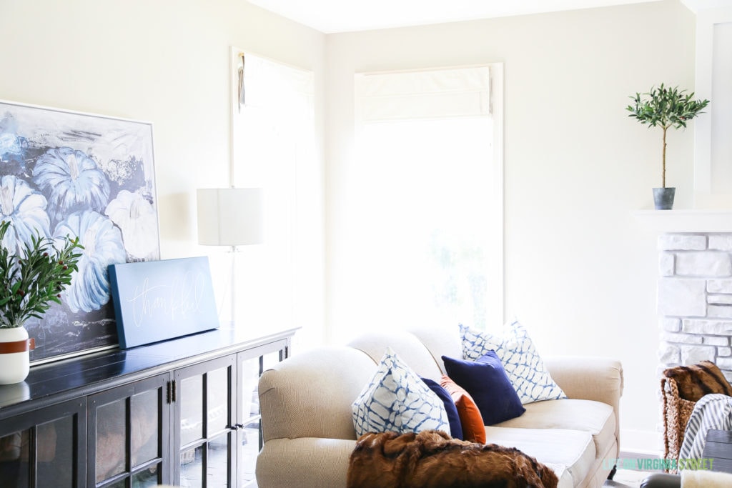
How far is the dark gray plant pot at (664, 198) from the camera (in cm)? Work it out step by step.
Opposite edges: (652, 192), (675, 192)
Physical span: about 13.1 cm
Span in the image = 675 - 652 = 23 px
Focal length: about 740 px
Depth = focal length * physical span / span in the image = 740 * 13.1 / 23 = 421.5 cm
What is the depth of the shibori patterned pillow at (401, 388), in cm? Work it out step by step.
Opposite edges: (351, 410), (446, 411)
Physical span: about 30.9 cm
Span in the image = sqrt((446 - 351)^2 + (411 - 410)^2) = 95 px
Depth = focal length * physical span / span in the image = 740 * 30.9 / 95 = 240.7 cm
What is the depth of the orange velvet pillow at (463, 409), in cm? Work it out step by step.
Opposite edges: (444, 374), (474, 442)
Physical span: about 27.8 cm
Span in the image = sqrt((474 - 444)^2 + (442 - 374)^2) = 74 px
Depth = focal length * physical span / span in the image = 740 * 27.8 / 74 = 278.0 cm
